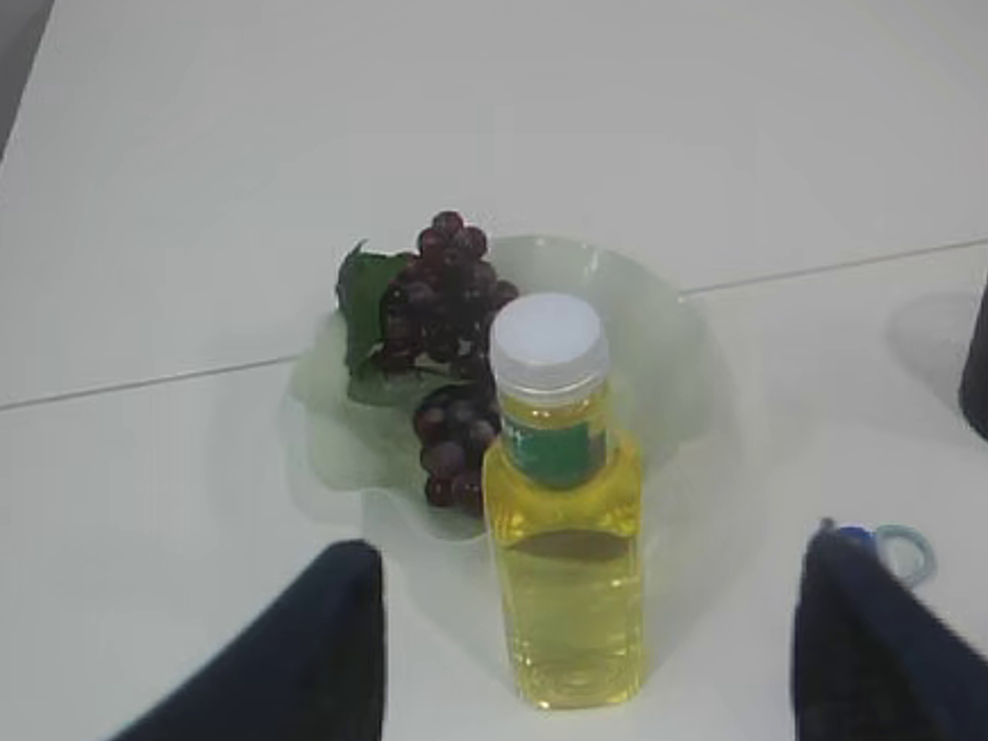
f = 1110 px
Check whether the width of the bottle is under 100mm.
yes

